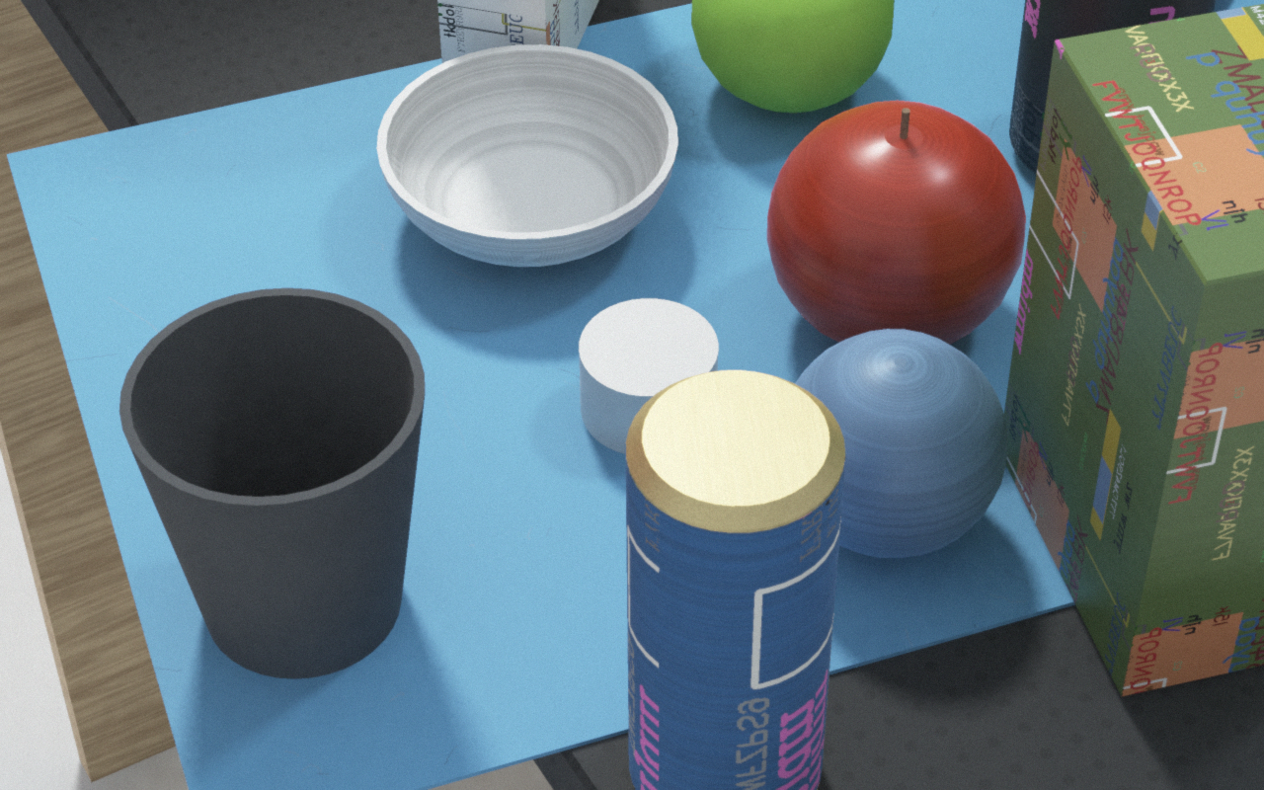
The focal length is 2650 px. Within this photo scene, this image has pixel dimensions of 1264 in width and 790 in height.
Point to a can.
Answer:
(731, 583)

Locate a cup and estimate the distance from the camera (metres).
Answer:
(281, 433), 0.769 metres

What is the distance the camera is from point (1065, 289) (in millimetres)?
731

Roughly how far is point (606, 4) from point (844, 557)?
0.922 ft

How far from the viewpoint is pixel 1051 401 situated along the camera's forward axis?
0.760 metres

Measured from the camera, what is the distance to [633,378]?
31.57 inches

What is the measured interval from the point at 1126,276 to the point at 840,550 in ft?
0.477

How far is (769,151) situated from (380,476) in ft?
0.879

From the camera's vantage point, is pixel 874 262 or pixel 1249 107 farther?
pixel 874 262

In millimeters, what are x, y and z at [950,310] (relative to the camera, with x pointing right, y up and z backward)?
(97, 26, -807)

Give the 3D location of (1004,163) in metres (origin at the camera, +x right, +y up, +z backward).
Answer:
(0.115, 0.071, -0.819)

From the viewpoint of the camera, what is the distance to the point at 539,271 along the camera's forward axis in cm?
87.5

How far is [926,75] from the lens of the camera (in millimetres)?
946

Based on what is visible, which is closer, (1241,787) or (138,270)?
(1241,787)

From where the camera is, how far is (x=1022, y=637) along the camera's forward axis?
0.767 meters

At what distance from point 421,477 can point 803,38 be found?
0.204 metres

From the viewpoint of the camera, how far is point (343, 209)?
35.32 inches

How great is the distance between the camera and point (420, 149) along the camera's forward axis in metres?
0.895
